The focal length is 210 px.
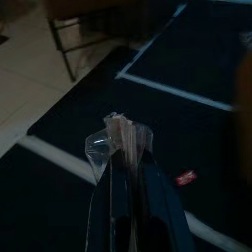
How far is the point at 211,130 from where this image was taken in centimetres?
97.0

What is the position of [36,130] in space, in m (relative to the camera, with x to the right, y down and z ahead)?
(-0.456, 0.023, 1.058)

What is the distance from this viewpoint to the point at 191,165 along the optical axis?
87.5cm

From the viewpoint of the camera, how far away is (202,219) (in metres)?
0.756

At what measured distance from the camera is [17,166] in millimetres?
936

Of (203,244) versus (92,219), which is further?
(203,244)

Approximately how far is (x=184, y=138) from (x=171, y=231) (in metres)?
0.921

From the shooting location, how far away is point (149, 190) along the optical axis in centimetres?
7.5

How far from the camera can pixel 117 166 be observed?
0.084m

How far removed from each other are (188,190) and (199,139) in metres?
0.235

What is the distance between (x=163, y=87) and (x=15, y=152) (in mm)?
828

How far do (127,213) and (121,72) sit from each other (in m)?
1.269

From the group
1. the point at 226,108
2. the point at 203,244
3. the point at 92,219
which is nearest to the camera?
the point at 92,219

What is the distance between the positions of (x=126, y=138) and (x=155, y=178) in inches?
0.97

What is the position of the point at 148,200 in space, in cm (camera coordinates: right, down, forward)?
(0.8, 2.5, 7.2)

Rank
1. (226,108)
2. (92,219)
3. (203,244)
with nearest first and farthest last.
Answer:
(92,219)
(203,244)
(226,108)

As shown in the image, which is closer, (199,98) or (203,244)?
(203,244)

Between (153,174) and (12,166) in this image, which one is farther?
(12,166)

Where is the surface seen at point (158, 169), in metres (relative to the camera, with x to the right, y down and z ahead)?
(0.013, 0.018, 0.087)

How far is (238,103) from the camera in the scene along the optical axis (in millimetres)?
937

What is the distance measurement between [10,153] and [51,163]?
0.230 meters

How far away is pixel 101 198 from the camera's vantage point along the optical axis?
0.072 metres

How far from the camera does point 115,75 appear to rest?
1276mm
